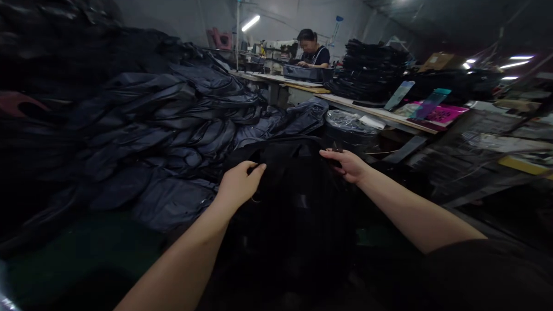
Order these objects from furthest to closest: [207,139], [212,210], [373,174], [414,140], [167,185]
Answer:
[207,139]
[167,185]
[414,140]
[373,174]
[212,210]

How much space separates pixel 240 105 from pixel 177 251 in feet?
3.93

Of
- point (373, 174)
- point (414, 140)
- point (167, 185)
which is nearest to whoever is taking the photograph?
point (373, 174)

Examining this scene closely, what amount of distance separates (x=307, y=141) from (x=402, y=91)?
34.66 inches

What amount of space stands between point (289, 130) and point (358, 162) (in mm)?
777

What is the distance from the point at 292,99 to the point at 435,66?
7.545 ft

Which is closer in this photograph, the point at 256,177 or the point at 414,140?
the point at 256,177

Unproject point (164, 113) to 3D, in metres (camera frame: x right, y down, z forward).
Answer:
(-0.771, -0.390, 1.053)

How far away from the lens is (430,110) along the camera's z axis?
2.356 ft

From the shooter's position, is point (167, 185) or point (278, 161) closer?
point (278, 161)

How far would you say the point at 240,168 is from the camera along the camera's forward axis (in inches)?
11.18

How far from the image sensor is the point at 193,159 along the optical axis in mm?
1043

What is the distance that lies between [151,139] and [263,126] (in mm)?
814

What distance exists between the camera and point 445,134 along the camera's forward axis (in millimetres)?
1072

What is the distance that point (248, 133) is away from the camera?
49.60 inches

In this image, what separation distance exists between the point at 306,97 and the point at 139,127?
50.34 inches

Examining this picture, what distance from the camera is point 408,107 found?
0.76m

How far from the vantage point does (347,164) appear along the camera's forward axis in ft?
0.92

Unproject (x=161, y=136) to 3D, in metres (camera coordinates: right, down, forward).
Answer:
(-0.818, -0.184, 1.092)

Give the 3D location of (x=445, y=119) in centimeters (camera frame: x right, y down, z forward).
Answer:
(93.8, -26.7, 73.7)

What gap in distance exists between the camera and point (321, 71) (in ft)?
3.97

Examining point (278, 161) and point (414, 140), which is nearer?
point (278, 161)

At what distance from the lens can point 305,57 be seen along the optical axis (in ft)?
5.51
